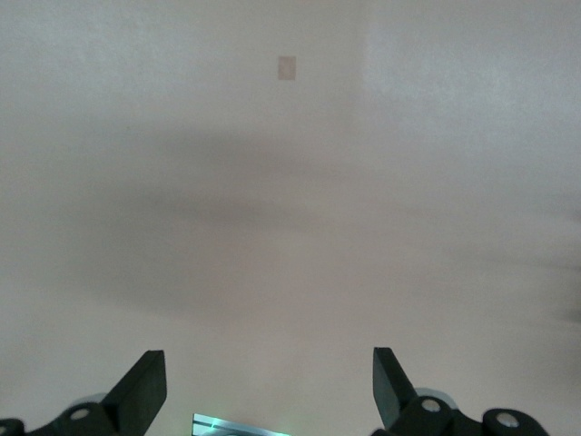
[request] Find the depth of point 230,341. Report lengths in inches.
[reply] approximately 24.3 inches
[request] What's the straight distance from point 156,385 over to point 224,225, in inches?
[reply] approximately 16.5 inches
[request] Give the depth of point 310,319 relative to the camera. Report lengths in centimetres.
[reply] approximately 58.4 centimetres
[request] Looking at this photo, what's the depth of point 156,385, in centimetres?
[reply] approximately 14.1 centimetres
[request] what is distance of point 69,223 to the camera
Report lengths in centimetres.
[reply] approximately 58.5 centimetres
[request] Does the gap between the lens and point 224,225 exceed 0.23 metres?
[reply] yes
